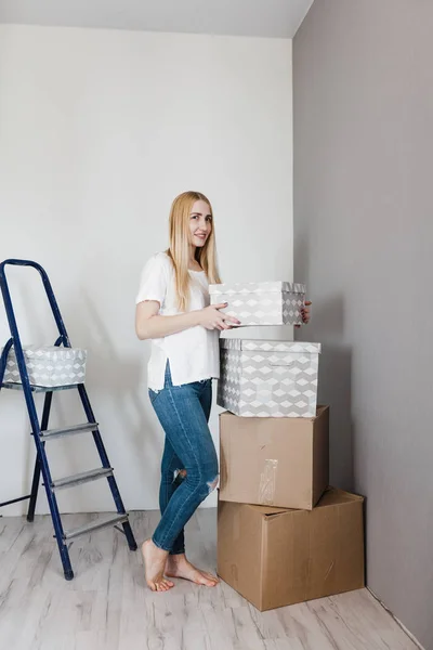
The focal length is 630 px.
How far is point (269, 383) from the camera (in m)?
2.197
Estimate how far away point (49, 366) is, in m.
2.676
